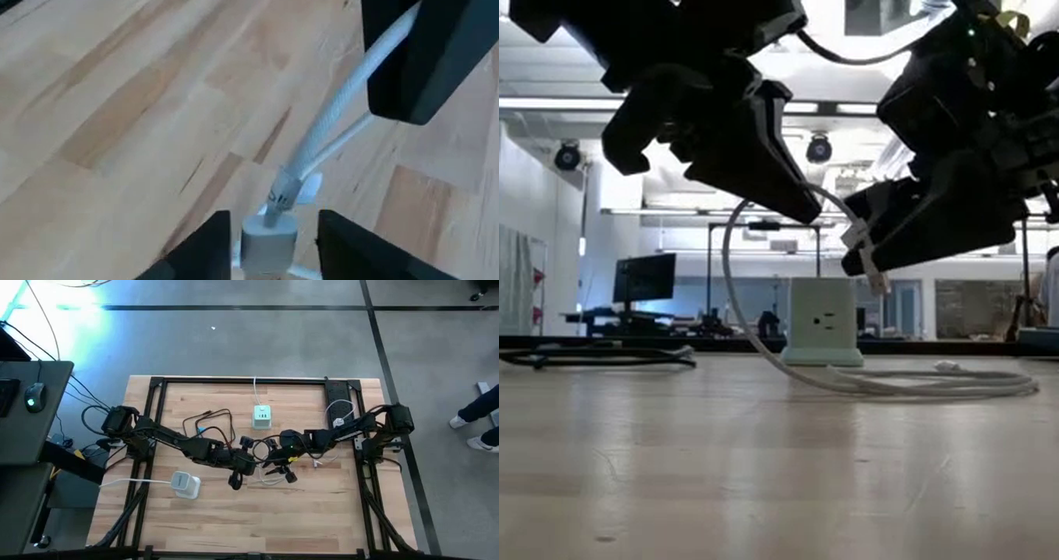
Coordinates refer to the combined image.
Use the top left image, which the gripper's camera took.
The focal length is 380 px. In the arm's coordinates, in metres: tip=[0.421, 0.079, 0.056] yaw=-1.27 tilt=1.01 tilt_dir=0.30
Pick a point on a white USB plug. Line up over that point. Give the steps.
White USB plug: pixel (267, 248)
Going straight down, the gripper lands at: (279, 227)
Gap right in the picture ≈ -0.004 m
Gap up in the picture ≈ -0.009 m
Picture right, in the arm's axes = (cos(yaw), sin(yaw)) = (cos(-1.27), sin(-1.27)) = (0.296, -0.955)
Picture up, in the arm's axes = (-sin(yaw), cos(yaw)) = (0.955, 0.296)
Move = gap right · picture right + gap up · picture up = -0.004 · (0.296, -0.955) + (-0.009) · (0.955, 0.296) = (-0.010, 0.001) m
Goal = tip + move = (0.421, 0.079) + (-0.010, 0.001) = (0.411, 0.080) m
Length of the move = √((-0.010)² + 0.001²) = 0.010 m
Already lined up (within 0.02 m)? 0.010 < 0.02, so yes
